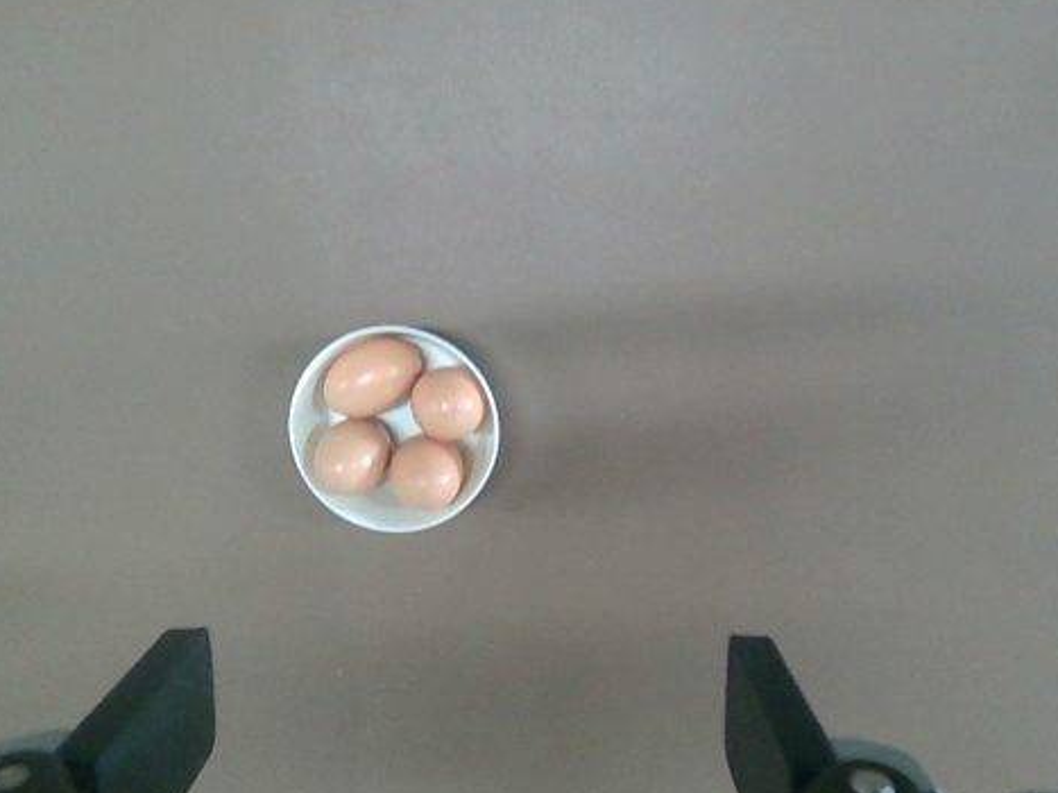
Operator: Which is wider in real life, the egg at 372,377 or the bowl at 377,508?
Robot: The bowl
Operator: Which is it in the photo: is the egg up or down from the bowl at 377,508?
Robot: Up
